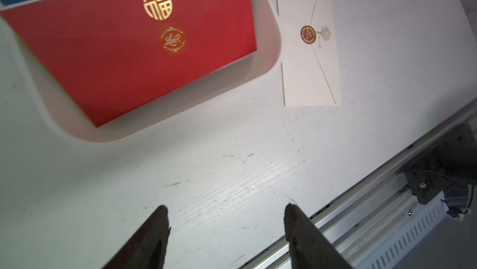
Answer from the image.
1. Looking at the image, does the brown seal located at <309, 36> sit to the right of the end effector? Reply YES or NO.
YES
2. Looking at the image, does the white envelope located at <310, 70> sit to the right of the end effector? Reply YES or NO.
YES
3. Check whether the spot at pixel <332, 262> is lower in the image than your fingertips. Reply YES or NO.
YES
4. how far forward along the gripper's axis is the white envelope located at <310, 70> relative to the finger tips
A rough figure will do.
22 cm
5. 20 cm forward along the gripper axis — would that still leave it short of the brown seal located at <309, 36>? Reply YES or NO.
YES
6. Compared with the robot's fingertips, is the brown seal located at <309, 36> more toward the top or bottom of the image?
top
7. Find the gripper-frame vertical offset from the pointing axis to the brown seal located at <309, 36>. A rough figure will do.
up: 6 cm
